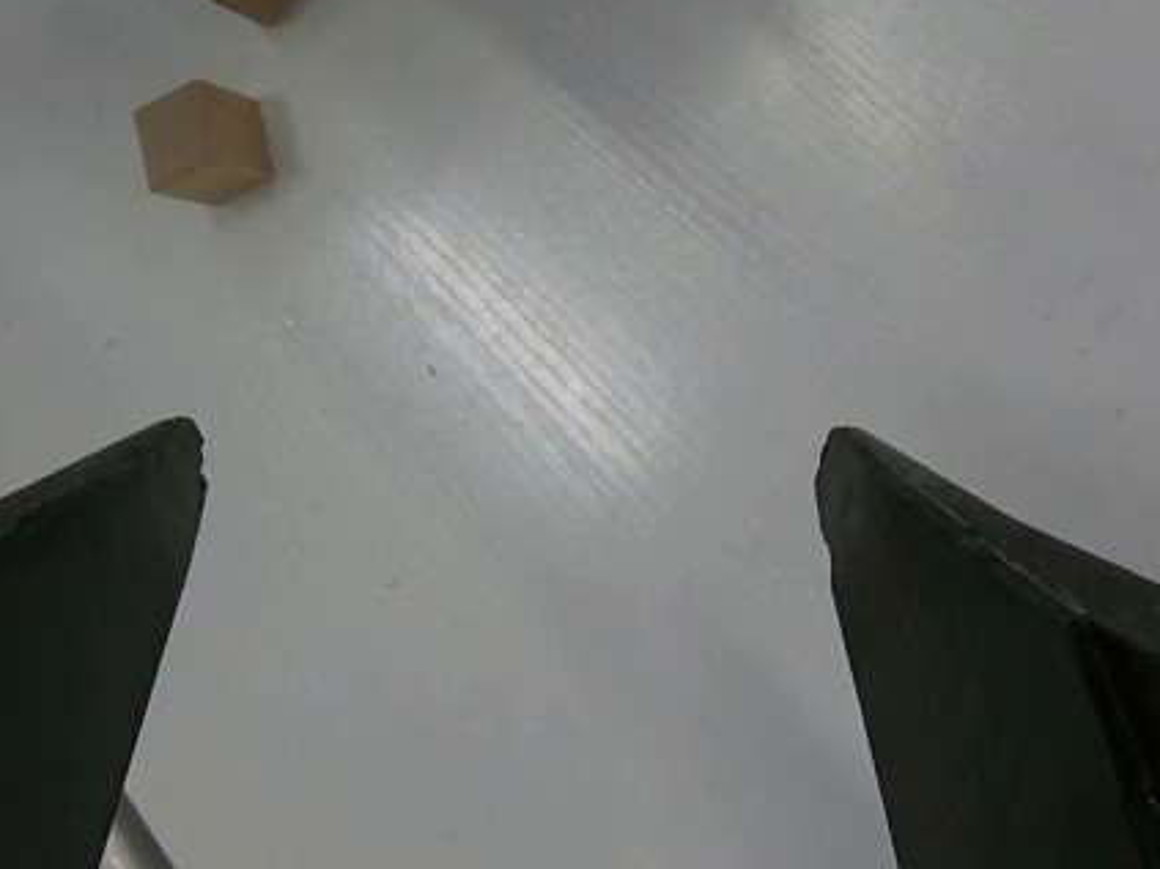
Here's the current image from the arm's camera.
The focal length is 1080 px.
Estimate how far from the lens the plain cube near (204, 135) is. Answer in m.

0.35 metres

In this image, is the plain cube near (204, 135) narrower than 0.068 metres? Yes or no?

yes

